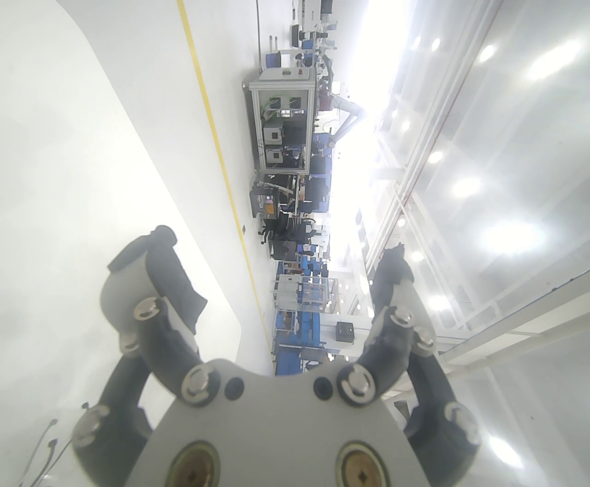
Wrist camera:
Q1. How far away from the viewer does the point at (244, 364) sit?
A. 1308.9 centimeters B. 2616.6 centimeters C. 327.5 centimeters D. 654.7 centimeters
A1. C

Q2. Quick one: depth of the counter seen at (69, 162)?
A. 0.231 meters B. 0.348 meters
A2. A

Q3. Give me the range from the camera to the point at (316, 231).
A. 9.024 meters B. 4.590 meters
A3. B

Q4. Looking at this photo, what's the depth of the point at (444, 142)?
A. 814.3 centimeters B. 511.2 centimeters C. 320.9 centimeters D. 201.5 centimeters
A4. B

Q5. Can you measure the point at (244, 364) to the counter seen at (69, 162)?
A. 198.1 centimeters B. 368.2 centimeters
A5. B

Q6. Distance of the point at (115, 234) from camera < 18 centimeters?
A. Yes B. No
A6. B

